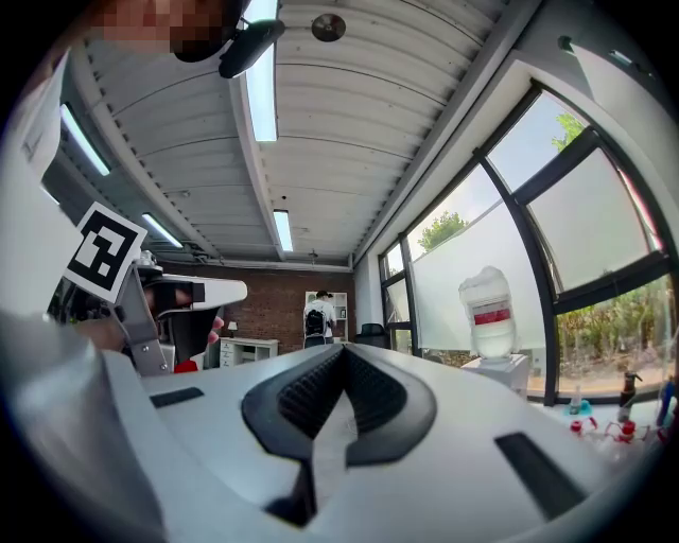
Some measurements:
Query: Compute the norm of the vector from the brick wall @ (265,313) to the surface at (376,147). Measure in m. A rough figure will do.
Result: 3.8
Query: Distance from the surface at (431,206) to the surface at (279,347) in m? A rough figure will do.
Result: 3.9
Query: Where along the depth axis is the brick wall @ (265,313), counting from the camera in m? A rough figure will do.
Result: 3.4
